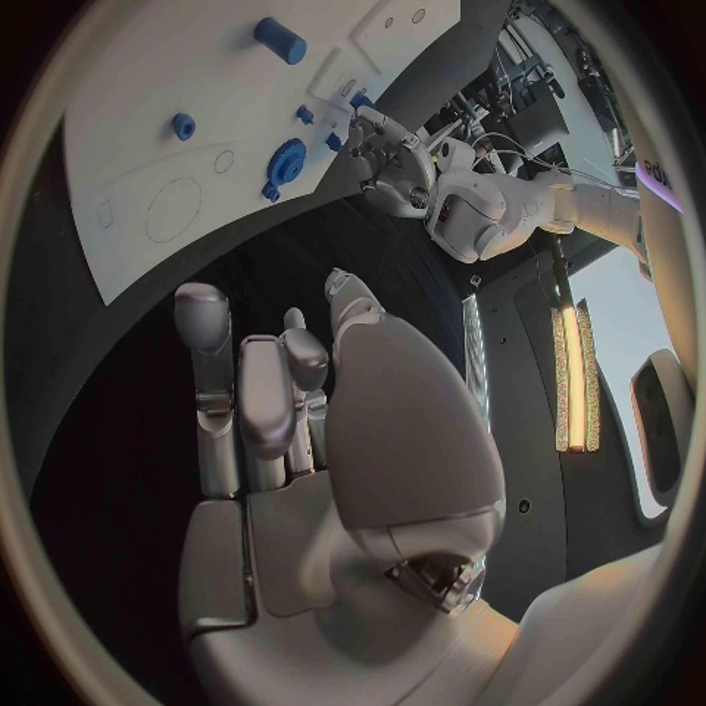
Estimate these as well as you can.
Question: Estimate the real-world distance between the surface at (518, 266) and the surface at (431, 321). In cm, please. No need to be exact. Leave out the unit.
Answer: 165

Question: What depth does the camera see the surface at (330, 191) at, in cm? No need to be exact. Leave out the unit.
Answer: 46

Question: distance camera the surface at (522, 312)
In cm, please. No need to be exact. Leave out the unit.
Answer: 156

Question: How far off is the surface at (486, 271) from whoever took this picture, in cm? No need to be exact. Leave out the unit.
Answer: 216

